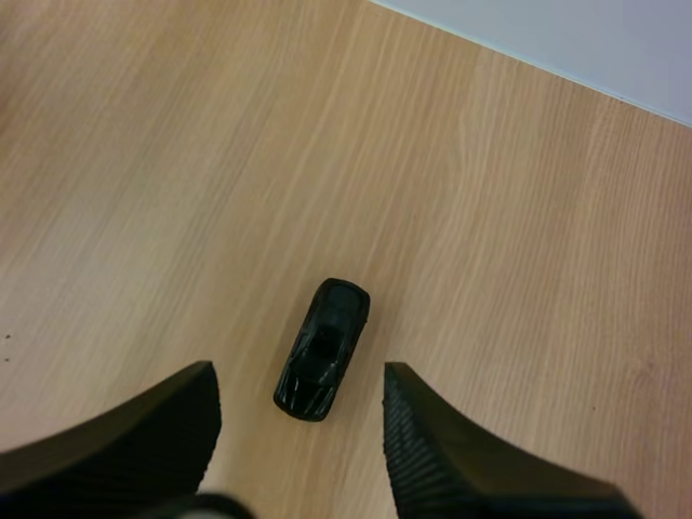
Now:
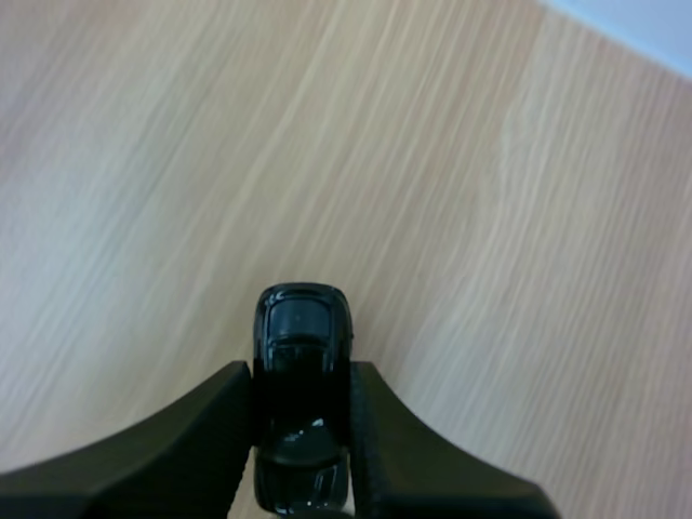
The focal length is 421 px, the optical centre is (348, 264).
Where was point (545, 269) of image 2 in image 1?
[497, 210]
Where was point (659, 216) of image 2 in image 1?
[571, 172]
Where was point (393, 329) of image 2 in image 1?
[400, 252]
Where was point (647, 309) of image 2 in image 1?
[569, 232]
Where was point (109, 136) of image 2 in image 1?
[210, 145]
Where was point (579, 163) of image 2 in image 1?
[512, 142]
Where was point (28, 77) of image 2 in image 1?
[159, 114]
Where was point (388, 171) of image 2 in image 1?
[387, 155]
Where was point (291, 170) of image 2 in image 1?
[325, 158]
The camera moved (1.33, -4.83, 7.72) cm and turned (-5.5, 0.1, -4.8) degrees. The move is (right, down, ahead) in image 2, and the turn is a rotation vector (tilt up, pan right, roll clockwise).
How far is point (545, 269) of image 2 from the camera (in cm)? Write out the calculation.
In image 1: (497, 210)
Lens distortion: small
With the camera's turn undone = (497, 210) rotated by (5.5, -0.1, 4.8) degrees = (504, 181)
Disparity in y = 181 - 269 = -88 px
Pixels from centre = 181 - 264 = -83 px
Depth = (focal length * move down - pixels from centre * move ahead) / disparity = (421 * (-4.83) - (-83) * 7.72) / (-88) = (-2033.43 - (-640.76)) / (-88) = -1392.67 / (-88) = 15.8 cm
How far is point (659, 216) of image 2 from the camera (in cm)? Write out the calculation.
In image 1: (571, 172)
Lens distortion: small
With the camera's turn undone = (571, 172) rotated by (5.5, -0.1, 4.8) degrees = (584, 148)
Disparity in x = 584 - 659 = -75 px
Pixels from centre = 584 - 348 = 236 px
Depth = (focal length * move right - pixels from centre * move ahead) / disparity = (421 * 1.33 - 236 * 7.72) / (-75) = (559.93 - 1821.92) / (-75) = -1261.99 / (-75) = 16.8 cm
